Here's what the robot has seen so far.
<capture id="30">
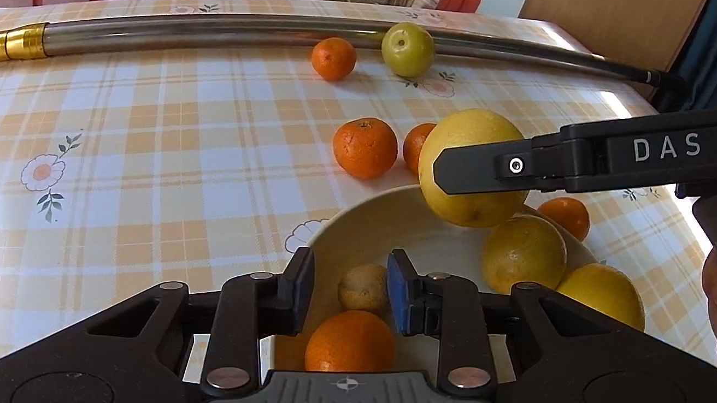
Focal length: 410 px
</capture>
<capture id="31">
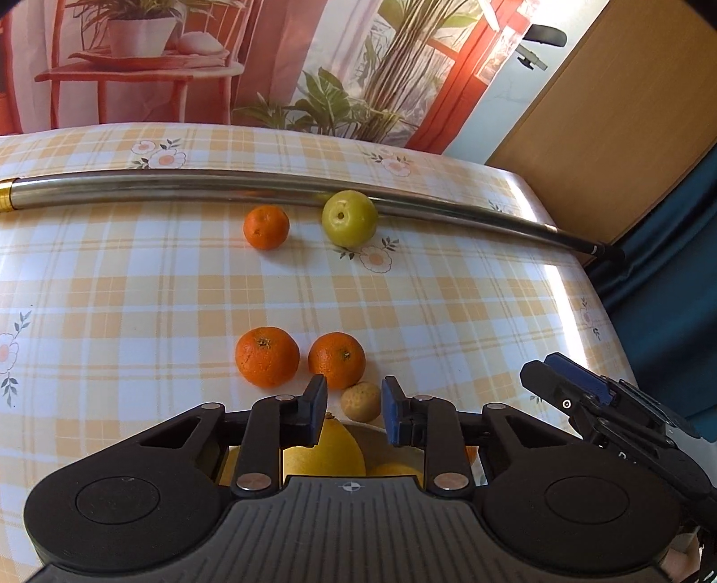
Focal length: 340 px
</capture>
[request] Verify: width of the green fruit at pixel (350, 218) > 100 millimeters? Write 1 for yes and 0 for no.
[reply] 0
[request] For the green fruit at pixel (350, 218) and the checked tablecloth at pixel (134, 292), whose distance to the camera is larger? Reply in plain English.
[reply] Looks like the green fruit.
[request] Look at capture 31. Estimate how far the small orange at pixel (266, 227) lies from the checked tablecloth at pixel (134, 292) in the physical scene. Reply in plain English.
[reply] Looks like 109 millimeters.
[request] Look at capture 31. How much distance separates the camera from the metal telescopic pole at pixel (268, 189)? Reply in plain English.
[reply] The metal telescopic pole at pixel (268, 189) sits about 266 millimeters away.
